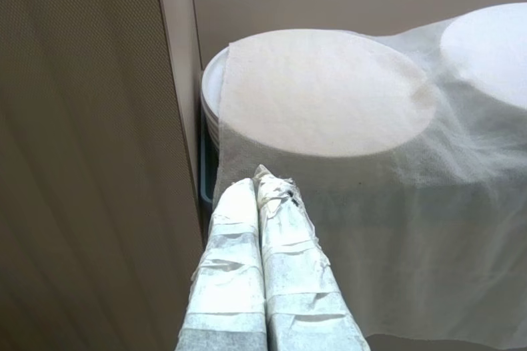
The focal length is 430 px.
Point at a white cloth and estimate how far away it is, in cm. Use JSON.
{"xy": [459, 237], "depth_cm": 41.8}
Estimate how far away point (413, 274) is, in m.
0.451
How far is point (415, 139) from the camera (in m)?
0.384
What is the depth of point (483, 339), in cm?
55.1
